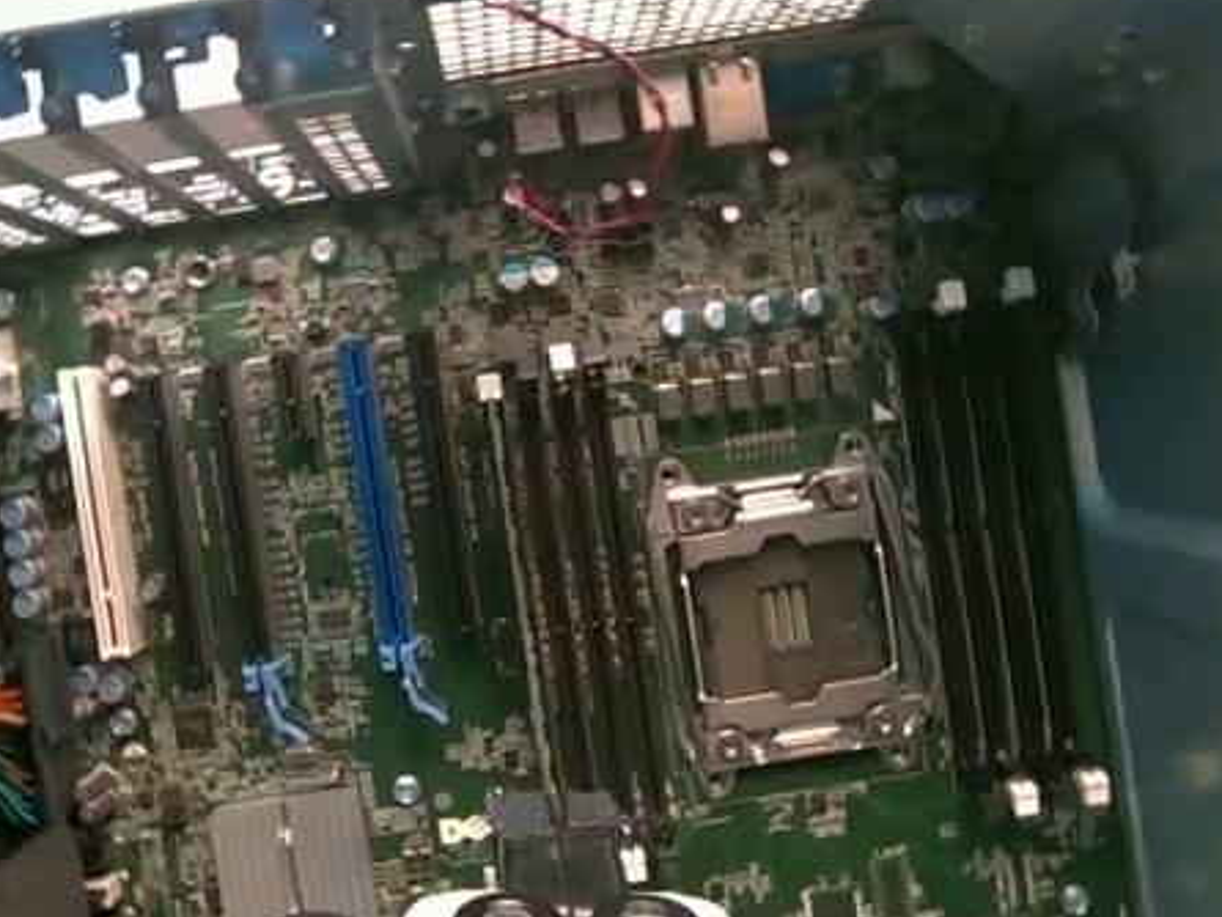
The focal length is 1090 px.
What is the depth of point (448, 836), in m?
0.330
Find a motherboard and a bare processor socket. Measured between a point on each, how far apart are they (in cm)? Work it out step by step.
Motherboard: pixel (454, 649), depth ≈ 33.1 cm
Bare processor socket: pixel (786, 613), depth ≈ 32.7 cm
Offset across the image ≈ 10.1 cm
Depth offset = 33.1 − 32.7 = 0.4 cm
Total distance = √(offset across the image² + depth offset²) = √(10.1² + 0.4²) = 10.1 cm
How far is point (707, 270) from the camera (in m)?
0.330
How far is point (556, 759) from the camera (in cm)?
32.7
